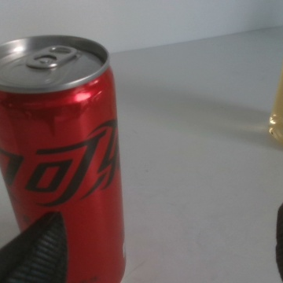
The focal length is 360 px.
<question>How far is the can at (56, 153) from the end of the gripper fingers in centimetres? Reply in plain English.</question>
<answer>Measured from the fingertips, the can at (56, 153) is 5.5 cm away.</answer>
